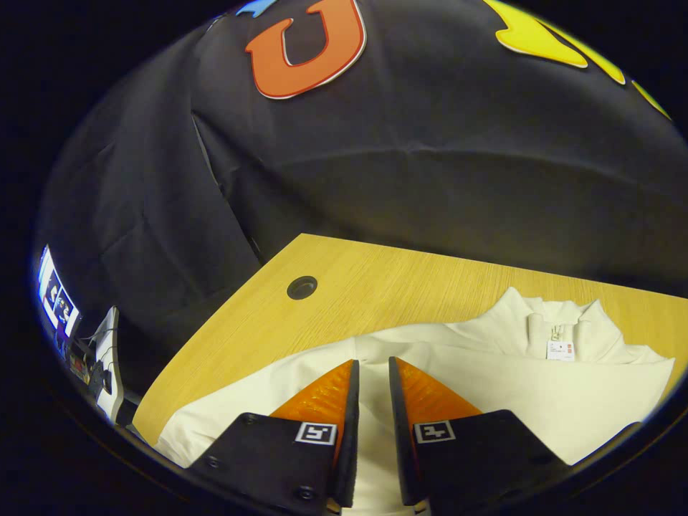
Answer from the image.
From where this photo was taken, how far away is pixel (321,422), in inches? 2.8 in
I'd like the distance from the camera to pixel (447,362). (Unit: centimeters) 19.1 cm
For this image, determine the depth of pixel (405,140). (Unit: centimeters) 26.2 cm
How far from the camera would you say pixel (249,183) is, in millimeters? 543 mm
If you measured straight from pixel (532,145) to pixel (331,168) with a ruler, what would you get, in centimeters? 30.8 cm
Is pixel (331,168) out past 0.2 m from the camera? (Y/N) Y
